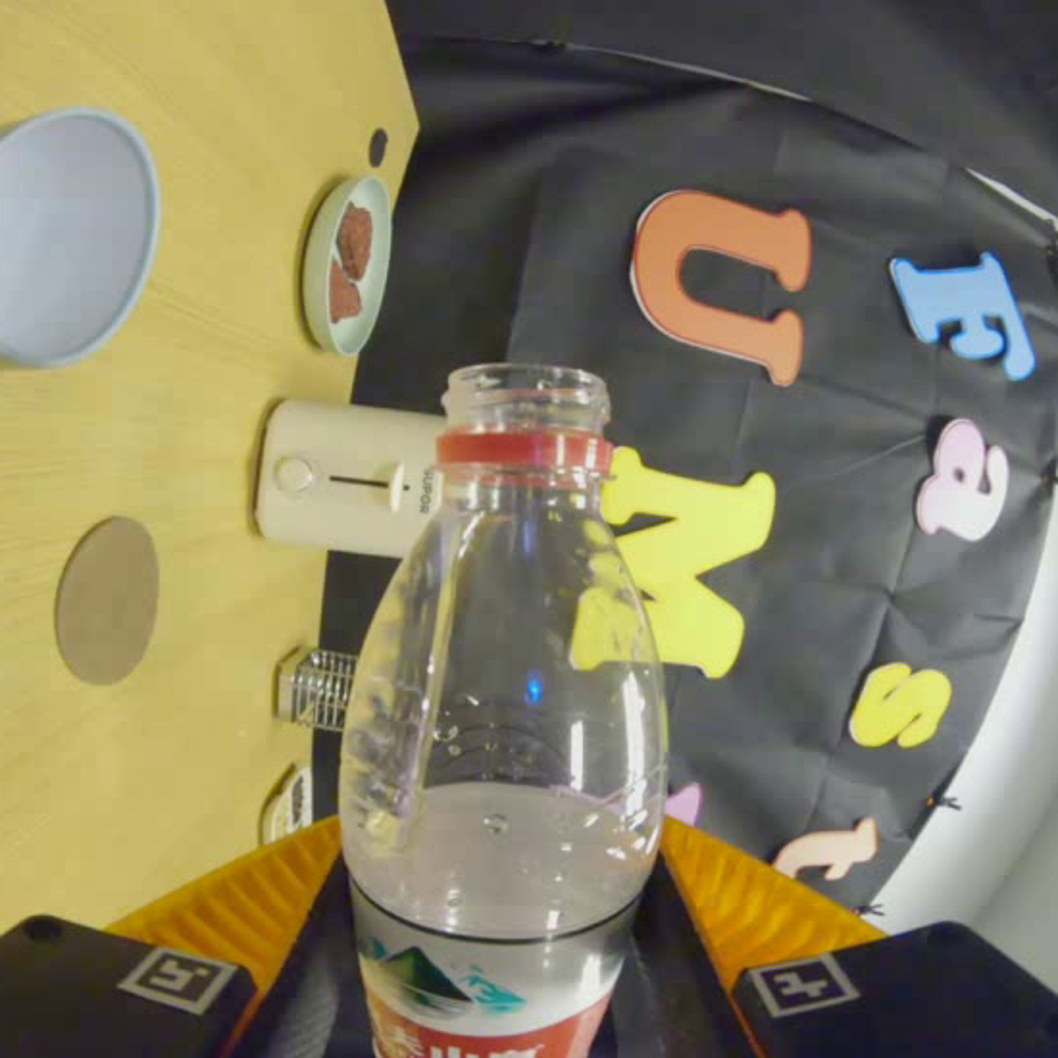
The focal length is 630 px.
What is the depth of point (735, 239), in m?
0.778
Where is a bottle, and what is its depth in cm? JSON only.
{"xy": [503, 780], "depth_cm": 9.5}
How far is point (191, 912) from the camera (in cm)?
8.6
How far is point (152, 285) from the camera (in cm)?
26.0
